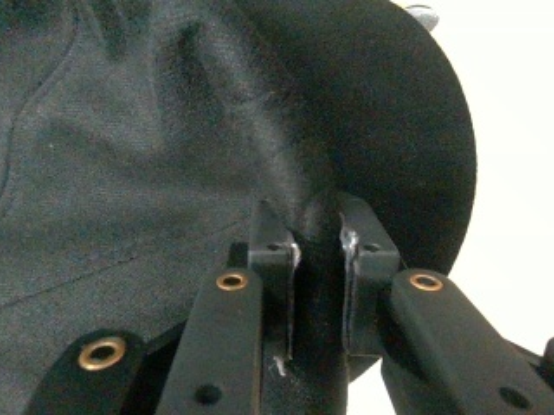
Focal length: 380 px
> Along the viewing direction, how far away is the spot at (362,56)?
15.8 cm
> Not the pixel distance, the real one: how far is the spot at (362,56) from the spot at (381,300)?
11.6 cm
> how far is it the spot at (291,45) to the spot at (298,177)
8.9 cm
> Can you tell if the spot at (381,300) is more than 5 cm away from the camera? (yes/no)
yes
